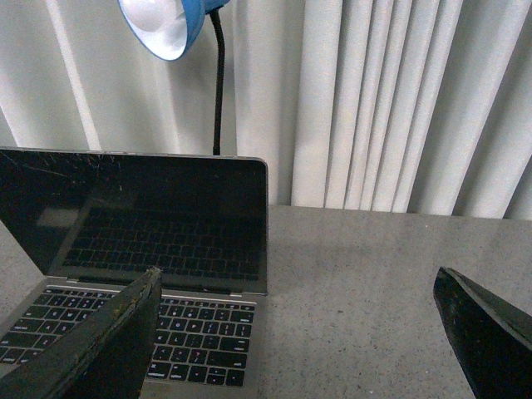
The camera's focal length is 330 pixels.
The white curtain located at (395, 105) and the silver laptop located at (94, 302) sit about 50.7 centimeters from each other.
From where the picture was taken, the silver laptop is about 41.6 centimeters away.
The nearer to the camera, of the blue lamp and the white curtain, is the blue lamp.
